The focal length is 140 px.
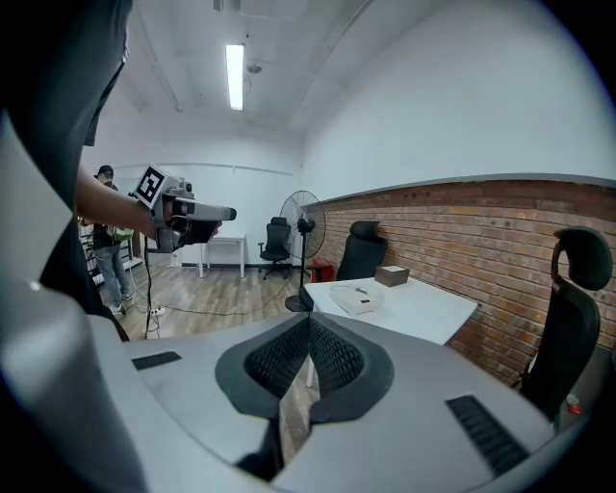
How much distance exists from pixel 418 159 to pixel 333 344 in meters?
1.236

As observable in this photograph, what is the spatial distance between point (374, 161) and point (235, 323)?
7.175 ft

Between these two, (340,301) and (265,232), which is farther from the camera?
(265,232)

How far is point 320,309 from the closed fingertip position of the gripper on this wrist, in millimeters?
525

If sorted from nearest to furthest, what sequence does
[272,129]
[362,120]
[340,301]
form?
[340,301]
[362,120]
[272,129]

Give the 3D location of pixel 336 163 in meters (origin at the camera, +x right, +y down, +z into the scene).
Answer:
(0.388, -1.089, 1.845)

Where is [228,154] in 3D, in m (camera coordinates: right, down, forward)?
(-1.746, -1.922, 2.677)

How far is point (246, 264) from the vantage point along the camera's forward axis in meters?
3.086

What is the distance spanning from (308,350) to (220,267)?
3.438 metres

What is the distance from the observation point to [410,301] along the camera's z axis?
61.4cm

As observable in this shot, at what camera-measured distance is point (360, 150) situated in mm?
1382

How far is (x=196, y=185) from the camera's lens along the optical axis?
8.341 ft

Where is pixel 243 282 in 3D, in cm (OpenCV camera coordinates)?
(-114.9, 71.4, 238.7)

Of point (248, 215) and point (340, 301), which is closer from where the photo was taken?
point (340, 301)

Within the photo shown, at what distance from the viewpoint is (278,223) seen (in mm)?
3088

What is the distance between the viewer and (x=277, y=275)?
112.53 inches

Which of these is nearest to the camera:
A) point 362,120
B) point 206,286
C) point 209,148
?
point 362,120

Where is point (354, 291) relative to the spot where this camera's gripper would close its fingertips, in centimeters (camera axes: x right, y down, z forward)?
(22.1, 17.3, 52.7)

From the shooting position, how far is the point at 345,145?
1.646m

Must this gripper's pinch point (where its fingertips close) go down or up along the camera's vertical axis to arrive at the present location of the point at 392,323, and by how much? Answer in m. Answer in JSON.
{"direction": "down", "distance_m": 0.252}

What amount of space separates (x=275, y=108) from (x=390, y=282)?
344.0cm

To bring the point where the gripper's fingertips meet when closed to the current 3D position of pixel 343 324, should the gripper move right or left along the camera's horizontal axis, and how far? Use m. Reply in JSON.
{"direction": "right", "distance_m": 0.030}

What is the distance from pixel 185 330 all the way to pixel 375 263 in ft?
6.422

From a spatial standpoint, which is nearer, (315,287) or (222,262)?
(315,287)

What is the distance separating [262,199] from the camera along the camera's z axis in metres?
3.051

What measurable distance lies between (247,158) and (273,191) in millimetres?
951

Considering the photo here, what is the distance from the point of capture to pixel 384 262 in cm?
125.9
